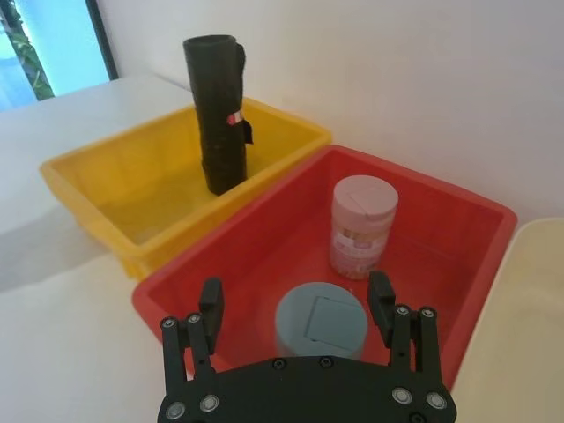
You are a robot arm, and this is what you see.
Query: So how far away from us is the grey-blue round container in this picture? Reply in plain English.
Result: Roughly 186 mm from the viewpoint.
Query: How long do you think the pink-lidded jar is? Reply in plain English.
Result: Maybe 88 mm.
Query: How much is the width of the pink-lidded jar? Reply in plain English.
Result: It's about 46 mm across.
